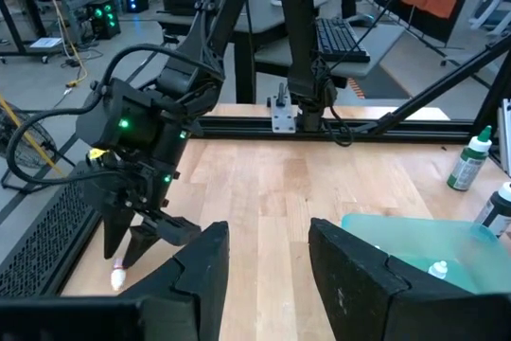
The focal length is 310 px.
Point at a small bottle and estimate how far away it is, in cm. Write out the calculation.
Pixel: (474, 154)
Endpoints: (455, 188), (489, 126)
Apparent span = √((489 − 455)² + (188 − 126)²) = 71 px
Physical span ≈ 11.5 cm
Depth = focal length × physical span / apparent span = 310 × 11.5 / 71 = 50.2 cm
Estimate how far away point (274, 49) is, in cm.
99.9
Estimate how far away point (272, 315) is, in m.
0.37
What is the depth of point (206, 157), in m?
0.64
